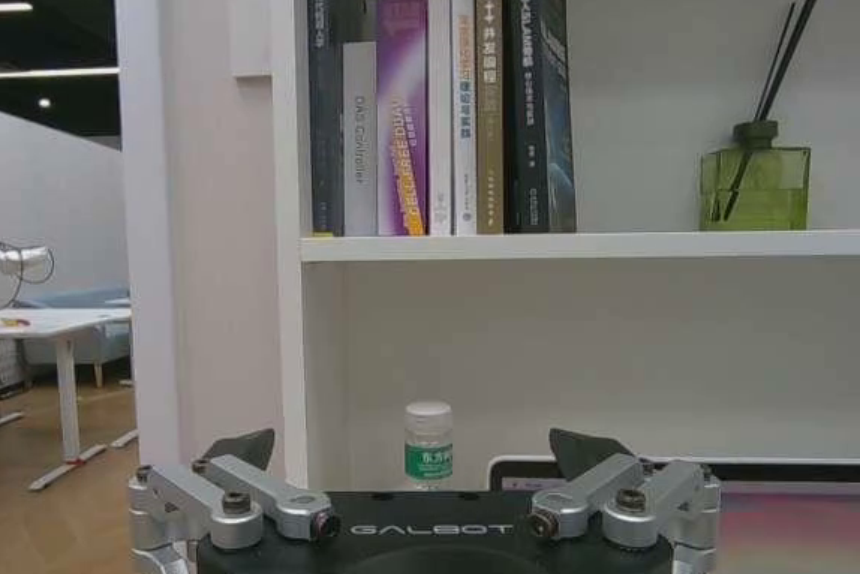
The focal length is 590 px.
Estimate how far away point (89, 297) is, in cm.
472.5
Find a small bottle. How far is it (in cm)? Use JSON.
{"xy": [429, 420], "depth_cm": 48.1}
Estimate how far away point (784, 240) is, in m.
0.422
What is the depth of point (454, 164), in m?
0.489
